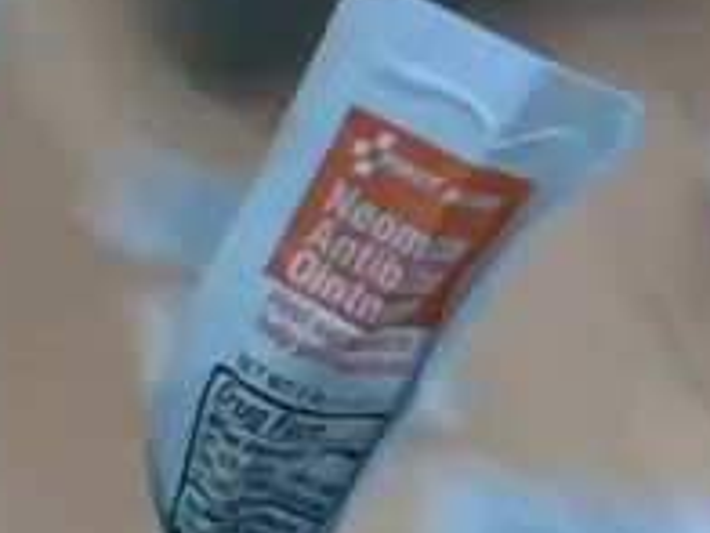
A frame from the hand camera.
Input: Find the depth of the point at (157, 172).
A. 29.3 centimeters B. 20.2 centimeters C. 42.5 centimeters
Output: A
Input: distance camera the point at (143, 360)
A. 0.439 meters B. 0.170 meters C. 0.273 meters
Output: C
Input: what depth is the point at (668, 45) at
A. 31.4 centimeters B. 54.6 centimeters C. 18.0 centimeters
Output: A
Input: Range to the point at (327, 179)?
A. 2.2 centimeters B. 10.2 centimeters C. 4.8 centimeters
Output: B
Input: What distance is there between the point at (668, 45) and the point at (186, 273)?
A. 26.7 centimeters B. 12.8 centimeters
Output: B
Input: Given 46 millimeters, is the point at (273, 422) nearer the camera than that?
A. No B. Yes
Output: A
